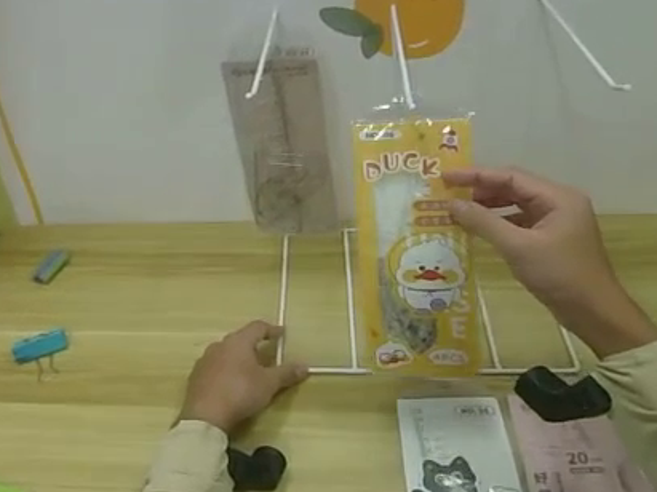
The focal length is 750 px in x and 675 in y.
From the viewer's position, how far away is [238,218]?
2.892ft

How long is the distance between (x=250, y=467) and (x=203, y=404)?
2.41 inches

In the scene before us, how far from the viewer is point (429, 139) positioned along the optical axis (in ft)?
1.73

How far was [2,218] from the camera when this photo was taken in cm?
82.6

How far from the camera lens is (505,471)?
605mm

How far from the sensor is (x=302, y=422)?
646 mm

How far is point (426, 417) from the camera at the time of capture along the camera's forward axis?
64.9 cm

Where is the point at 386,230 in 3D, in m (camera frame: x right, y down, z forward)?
(0.041, -0.014, 0.552)

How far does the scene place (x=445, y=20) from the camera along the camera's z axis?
66.5cm

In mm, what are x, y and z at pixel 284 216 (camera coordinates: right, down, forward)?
(-43, -33, 732)

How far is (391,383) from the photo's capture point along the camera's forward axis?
661 mm

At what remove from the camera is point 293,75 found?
62.1cm

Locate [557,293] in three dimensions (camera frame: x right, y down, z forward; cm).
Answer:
(13.7, 3.0, 48.6)
